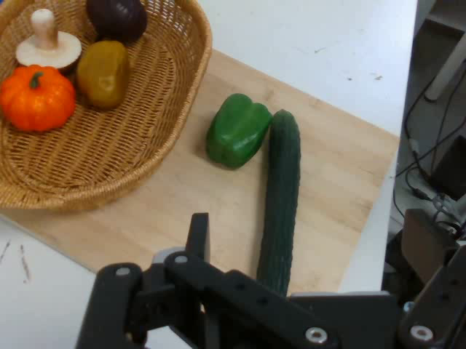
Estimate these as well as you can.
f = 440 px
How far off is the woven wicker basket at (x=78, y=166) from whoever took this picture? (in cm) 52.4
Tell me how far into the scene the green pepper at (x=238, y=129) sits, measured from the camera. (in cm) 52.0
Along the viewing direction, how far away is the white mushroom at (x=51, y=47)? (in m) 0.556
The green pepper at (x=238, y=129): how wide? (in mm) 64
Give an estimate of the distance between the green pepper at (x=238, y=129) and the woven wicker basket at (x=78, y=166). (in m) 0.195
